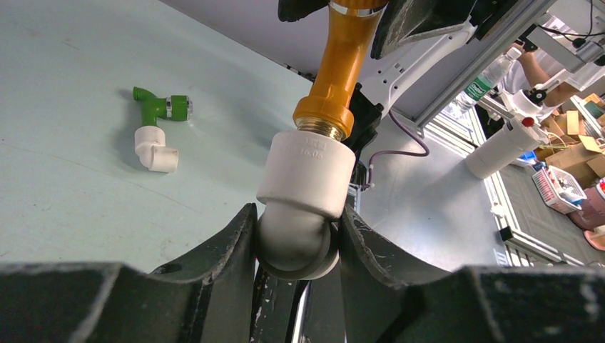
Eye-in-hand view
**Question:** Was the camera aimed too far left to have the white basket located at [555, 201] centred?
(A) yes
(B) no
**Answer:** A

**Question:** If x were measured rightward from the left edge, which of the white elbow fitting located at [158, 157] and the image centre would have the higher x, the centre or the object?
(A) the object
(B) the centre
**Answer:** B

**Question:** If I add a logo on one half, which half keeps it off the part of the white basket located at [555, 201], right or left?
(A) right
(B) left
**Answer:** B

